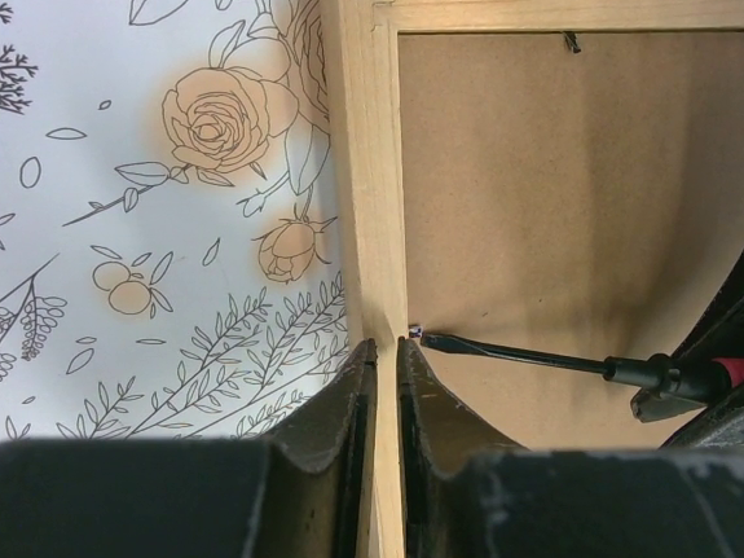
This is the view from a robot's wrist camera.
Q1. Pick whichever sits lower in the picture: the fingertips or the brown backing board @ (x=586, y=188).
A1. the fingertips

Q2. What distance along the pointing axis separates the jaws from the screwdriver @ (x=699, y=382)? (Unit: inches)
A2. 0.4

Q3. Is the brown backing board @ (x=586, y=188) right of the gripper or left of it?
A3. right

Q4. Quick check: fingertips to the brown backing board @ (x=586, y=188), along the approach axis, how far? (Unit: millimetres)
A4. 61

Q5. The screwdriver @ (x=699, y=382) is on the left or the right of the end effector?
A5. right

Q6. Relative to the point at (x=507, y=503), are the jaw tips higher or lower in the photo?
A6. higher

